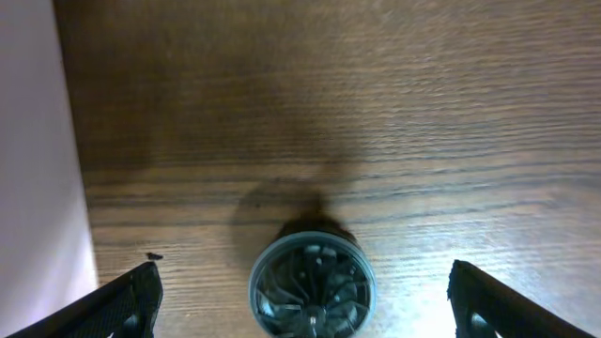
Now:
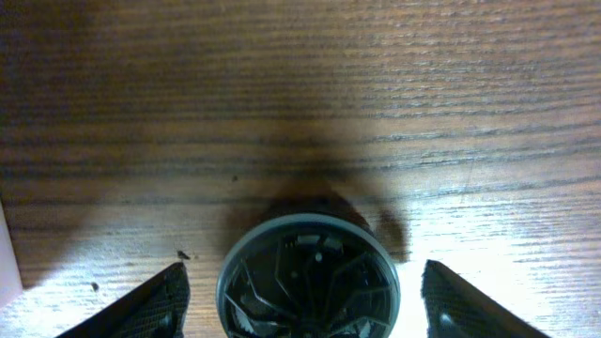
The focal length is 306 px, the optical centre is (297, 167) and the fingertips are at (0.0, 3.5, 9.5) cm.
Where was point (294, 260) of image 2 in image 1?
[302, 264]
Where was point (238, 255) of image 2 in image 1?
[264, 261]
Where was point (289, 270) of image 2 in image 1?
[299, 271]
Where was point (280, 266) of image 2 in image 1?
[293, 268]
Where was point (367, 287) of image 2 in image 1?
[353, 282]
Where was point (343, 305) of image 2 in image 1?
[336, 294]
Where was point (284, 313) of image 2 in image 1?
[296, 300]
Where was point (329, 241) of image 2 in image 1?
[326, 251]
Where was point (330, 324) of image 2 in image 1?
[326, 307]
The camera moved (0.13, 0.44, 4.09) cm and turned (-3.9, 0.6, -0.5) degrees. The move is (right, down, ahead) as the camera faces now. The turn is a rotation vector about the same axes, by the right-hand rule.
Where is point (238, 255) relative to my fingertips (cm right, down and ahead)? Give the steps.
In image 1: (264, 261)
Lens distortion: small
With the camera's turn undone = (264, 261) rotated by (3.9, -0.6, 0.5) degrees = (261, 238)
Disparity in x = 261 − 238 = 23 px
Pixels from centre = 261 − 297 = -36 px
Depth = (focal length × move right − pixels from centre × move ahead) ÷ disparity = (306 × 0.13 − (-36) × 4.09) ÷ 23 = (39.78 − (-147.24)) ÷ 23 = 187.02 ÷ 23 = 8.1 cm
Right of the camera = (x − centre x) × depth ÷ focal length = (238 − 297) × 8.1 ÷ 306 = -1.6 cm
Down from the camera = (y − centre y) × depth ÷ focal length = (255 − 167) × 8.1 ÷ 306 = 2.3 cm
Offset = (right, down, depth) − fingertips = (-1.6, 2.3, 8.1) − (0.0, 3.5, 9.5) = (-1.6, -1.2, -1.4) cm
Is that point where the fingertips would close? maybe
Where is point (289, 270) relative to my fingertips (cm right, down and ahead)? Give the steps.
In image 1: (299, 271)
Lens distortion: small
With the camera's turn undone = (299, 271) rotated by (3.9, -0.6, 0.5) degrees = (295, 248)
Disparity in y = 248 − 270 = -22 px
Pixels from centre = 248 − 167 = 81 px
Depth = (focal length × move down − pixels from centre × move ahead) ÷ disparity = (306 × 0.44 − 81 × 4.09) ÷ (-22) = (134.64 − 331.29) ÷ (-22) = -196.65 ÷ (-22) = 8.9 cm
Right of the camera = (x − centre x) × depth ÷ focal length = (289 − 297) × 8.9 ÷ 306 = -0.2 cm
Down from the camera = (y − centre y) × depth ÷ focal length = (270 − 167) × 8.9 ÷ 306 = 3.0 cm
Offset = (right, down, depth) − fingertips = (-0.2, 3.0, 8.9) − (0.0, 3.5, 9.5) = (-0.2, -0.5, -0.6) cm
Is that point where the fingertips would close? yes
